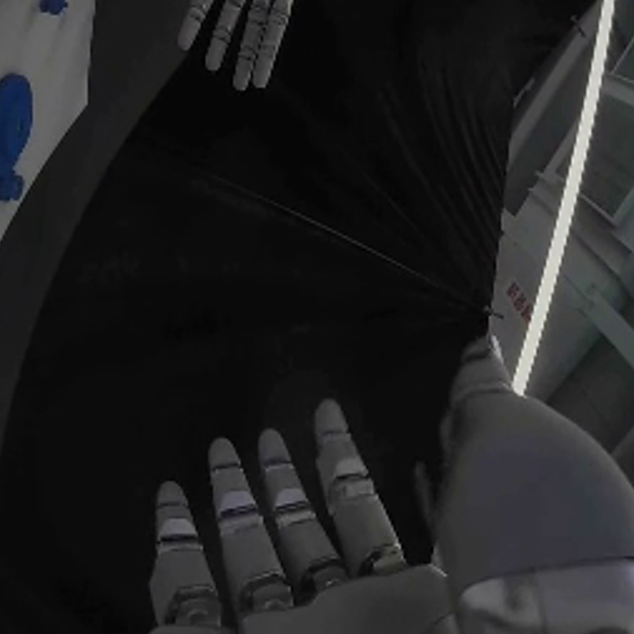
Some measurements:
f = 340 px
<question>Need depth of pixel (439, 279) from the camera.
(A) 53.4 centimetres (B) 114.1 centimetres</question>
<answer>B</answer>
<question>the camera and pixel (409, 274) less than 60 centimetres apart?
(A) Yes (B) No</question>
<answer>B</answer>
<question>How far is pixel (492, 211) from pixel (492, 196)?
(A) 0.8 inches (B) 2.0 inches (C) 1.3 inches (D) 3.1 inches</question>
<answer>B</answer>
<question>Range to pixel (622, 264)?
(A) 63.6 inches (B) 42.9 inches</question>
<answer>A</answer>
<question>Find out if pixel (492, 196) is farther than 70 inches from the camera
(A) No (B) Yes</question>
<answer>A</answer>
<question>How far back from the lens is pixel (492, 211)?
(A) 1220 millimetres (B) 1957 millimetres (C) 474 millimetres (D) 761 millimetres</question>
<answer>A</answer>
